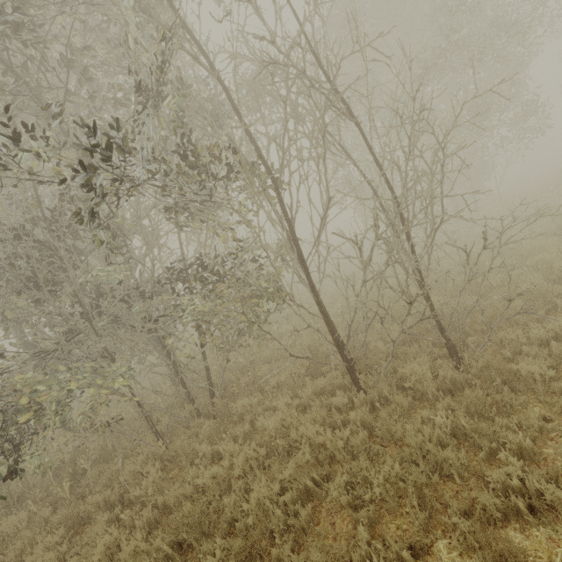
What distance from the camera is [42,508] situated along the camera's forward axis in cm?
591

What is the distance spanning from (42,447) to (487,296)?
14004mm

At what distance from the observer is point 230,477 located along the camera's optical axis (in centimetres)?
486

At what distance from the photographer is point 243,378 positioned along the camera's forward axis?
7664mm

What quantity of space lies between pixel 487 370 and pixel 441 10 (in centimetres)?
1668

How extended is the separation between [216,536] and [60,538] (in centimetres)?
326

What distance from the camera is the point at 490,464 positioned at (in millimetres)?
3588

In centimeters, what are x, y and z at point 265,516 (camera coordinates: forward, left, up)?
(416, 23, -349)

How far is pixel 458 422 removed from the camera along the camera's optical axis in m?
4.02

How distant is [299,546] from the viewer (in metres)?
3.57

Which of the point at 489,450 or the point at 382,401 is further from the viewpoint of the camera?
the point at 382,401

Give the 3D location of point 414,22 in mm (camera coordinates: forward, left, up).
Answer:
(14016, -6636, 12899)

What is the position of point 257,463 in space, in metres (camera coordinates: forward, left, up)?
(4.77, 0.39, -3.09)

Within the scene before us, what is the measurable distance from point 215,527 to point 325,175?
5.97 m

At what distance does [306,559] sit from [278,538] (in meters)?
0.83

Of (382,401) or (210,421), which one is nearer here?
(382,401)

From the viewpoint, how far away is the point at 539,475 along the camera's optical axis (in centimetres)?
298

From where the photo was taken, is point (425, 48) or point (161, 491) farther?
point (425, 48)

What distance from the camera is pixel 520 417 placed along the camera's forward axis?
400 centimetres

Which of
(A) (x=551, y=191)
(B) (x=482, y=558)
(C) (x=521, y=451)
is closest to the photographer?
(B) (x=482, y=558)

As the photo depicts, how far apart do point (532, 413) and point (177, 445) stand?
6090 millimetres

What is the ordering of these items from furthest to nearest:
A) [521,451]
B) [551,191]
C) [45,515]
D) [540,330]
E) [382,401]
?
[551,191], [45,515], [540,330], [382,401], [521,451]
